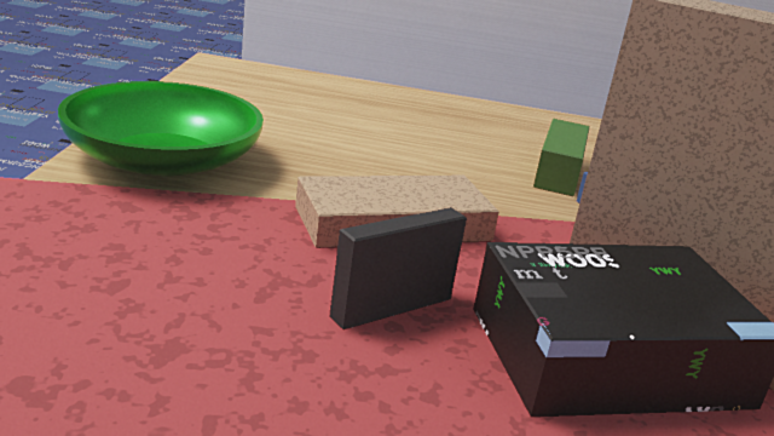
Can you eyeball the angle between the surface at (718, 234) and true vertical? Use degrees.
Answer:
~0°
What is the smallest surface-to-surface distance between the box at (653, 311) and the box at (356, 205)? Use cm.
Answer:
~6.0 centimetres
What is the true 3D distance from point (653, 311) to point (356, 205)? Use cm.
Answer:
~15.0 centimetres
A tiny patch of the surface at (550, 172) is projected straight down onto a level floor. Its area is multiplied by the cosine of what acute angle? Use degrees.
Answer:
~90°
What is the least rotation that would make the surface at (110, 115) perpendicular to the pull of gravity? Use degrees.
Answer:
~42°
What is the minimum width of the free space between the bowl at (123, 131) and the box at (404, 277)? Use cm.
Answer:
~12.2 centimetres
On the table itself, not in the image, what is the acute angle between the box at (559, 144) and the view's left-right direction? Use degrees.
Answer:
~74°
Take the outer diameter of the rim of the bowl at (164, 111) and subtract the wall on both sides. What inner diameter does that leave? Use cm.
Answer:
~10.1 centimetres
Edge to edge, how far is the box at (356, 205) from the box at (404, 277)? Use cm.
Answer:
~4.1 centimetres
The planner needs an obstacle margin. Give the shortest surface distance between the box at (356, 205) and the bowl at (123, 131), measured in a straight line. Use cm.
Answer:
~3.7 centimetres
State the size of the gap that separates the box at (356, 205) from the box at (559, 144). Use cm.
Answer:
~6.2 centimetres
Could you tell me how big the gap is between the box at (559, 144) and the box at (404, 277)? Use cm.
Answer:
~15.1 centimetres
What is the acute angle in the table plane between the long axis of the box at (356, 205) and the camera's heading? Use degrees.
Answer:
~68°
